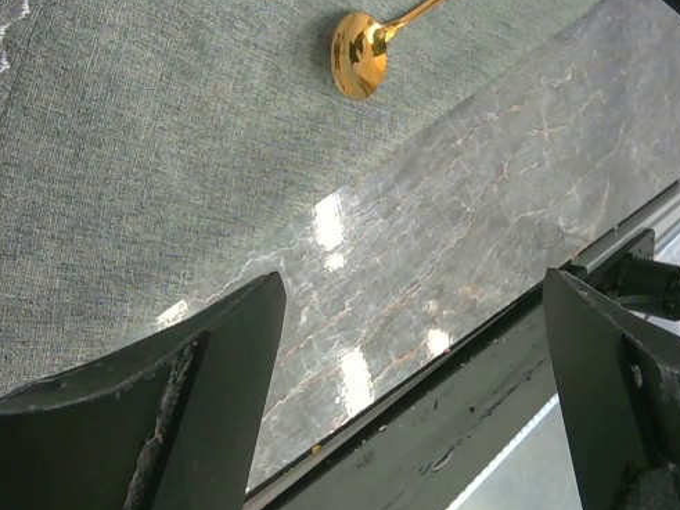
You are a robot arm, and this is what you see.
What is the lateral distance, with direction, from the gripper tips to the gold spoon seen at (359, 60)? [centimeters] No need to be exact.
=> For the gold spoon seen at (359, 60): 3 cm left.
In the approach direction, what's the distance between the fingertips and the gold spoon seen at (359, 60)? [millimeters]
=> 161 mm forward.
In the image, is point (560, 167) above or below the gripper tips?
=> Point (560, 167) appears above the gripper tips in the image.
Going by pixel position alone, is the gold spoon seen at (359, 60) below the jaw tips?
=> No.
